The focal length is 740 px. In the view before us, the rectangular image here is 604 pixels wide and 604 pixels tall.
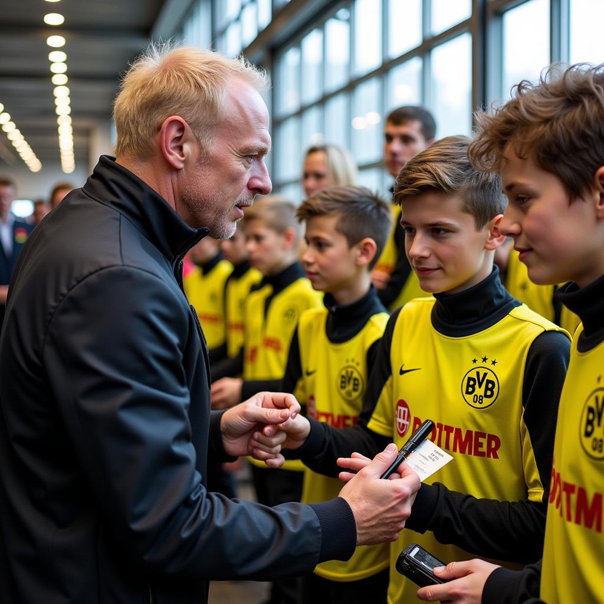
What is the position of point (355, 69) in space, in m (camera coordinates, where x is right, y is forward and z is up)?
(0.55, 7.54, 2.35)

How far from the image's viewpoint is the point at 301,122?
9508 mm

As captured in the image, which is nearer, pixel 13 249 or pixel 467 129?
pixel 467 129

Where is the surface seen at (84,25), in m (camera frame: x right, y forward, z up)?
(-3.87, 13.26, 4.93)

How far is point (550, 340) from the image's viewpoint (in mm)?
1705

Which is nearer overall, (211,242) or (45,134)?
(211,242)

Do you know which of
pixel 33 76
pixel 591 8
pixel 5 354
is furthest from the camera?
pixel 33 76

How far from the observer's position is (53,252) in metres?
1.36

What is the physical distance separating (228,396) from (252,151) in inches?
59.6

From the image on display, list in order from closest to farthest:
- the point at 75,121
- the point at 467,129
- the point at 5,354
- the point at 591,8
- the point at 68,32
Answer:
1. the point at 5,354
2. the point at 591,8
3. the point at 467,129
4. the point at 68,32
5. the point at 75,121

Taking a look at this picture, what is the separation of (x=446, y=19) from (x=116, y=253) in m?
4.92

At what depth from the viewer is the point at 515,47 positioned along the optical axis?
15.4 ft

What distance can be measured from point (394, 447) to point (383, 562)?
0.84 meters

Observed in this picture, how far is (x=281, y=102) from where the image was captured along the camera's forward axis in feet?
33.9

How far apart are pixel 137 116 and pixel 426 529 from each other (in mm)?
1138

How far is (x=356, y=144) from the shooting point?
7629mm

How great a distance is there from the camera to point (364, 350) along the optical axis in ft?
8.35

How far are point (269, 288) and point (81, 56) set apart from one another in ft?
40.4

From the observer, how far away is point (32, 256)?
57.4 inches

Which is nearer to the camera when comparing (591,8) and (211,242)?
(591,8)

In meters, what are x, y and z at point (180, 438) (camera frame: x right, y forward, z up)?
(-0.22, 1.32, -0.24)

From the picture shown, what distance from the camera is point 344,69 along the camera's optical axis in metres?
7.99

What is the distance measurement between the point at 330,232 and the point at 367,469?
1.40 m
